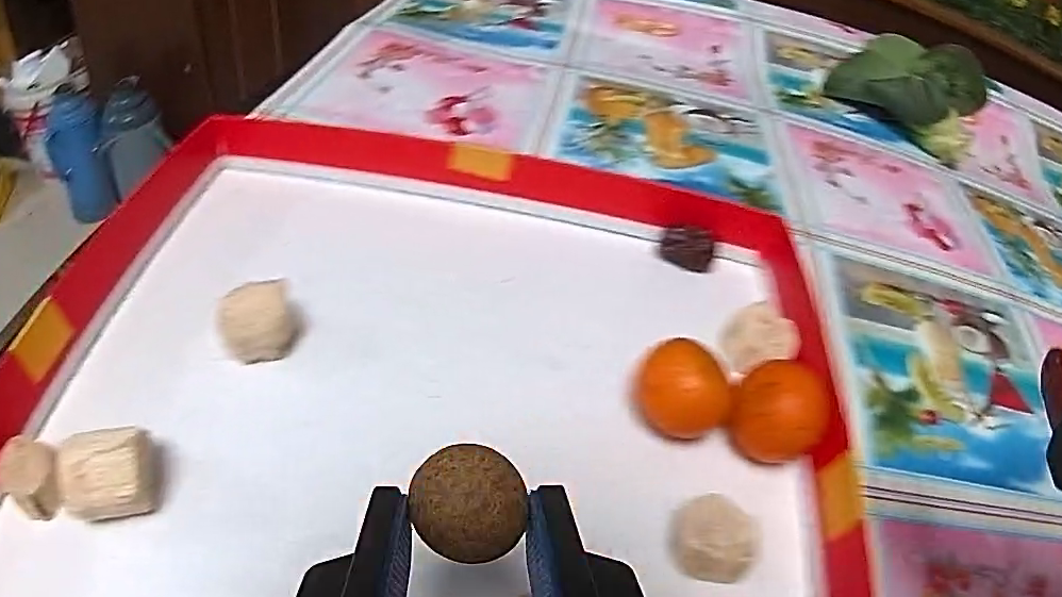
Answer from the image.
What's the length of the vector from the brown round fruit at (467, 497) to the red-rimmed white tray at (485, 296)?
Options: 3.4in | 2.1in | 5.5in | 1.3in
5.5in
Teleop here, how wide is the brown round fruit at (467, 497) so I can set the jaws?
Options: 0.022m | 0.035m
0.022m
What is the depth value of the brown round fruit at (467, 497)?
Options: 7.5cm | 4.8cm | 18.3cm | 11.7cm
11.7cm
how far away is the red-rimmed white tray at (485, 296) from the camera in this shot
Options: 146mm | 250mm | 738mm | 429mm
250mm
